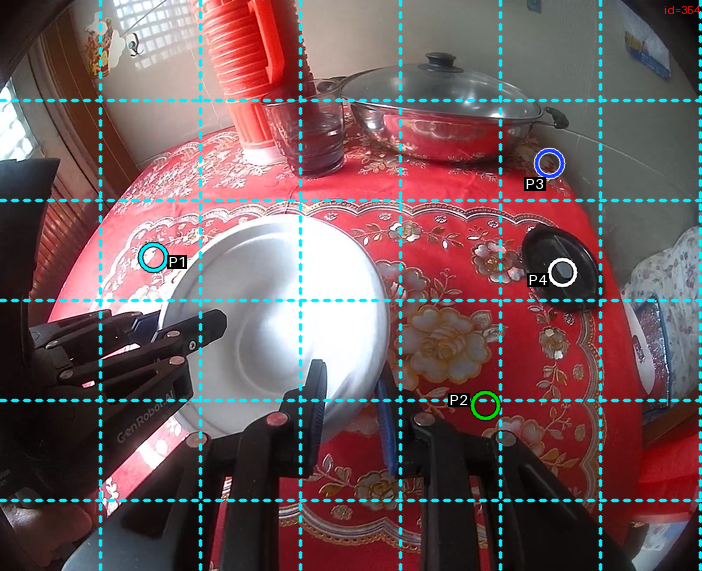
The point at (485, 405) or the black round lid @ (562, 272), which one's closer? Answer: The point at (485, 405).
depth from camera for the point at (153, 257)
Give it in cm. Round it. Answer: 27 cm.
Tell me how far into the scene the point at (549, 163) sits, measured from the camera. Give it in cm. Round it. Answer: 27 cm.
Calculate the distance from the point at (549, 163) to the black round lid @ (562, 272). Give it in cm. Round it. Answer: 22 cm.
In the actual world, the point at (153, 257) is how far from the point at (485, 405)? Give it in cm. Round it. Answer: 37 cm.
